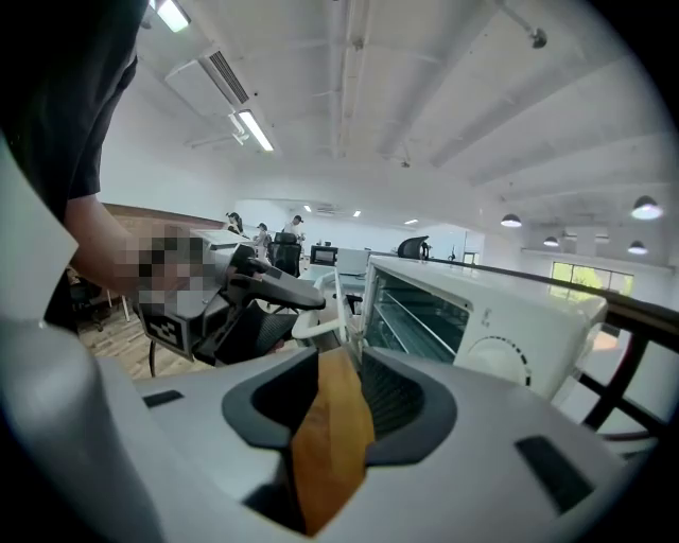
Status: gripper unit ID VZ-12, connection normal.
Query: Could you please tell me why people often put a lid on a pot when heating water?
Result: A lid keeps heat in, so the water boils faster.
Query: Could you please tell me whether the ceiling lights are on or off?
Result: The ceiling lights are on.
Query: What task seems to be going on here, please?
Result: A gripper seems to be handling a brown, wood-like object beside a white countertop oven.
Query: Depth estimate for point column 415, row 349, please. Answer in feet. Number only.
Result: 0.7
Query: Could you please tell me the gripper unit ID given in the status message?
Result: VZ-12
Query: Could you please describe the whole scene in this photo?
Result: This is a wide fisheye view of a bright, open room with a white ceiling, where a gripper is in front of a white countertop oven. A person in dark clothing stands on the left with their hand pixelated, near another gripper-like device. Office chairs and a few people can be seen in the background.
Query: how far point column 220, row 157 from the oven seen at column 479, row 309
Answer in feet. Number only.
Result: 16.1
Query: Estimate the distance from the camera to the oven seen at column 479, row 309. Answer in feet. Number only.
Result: 0.3
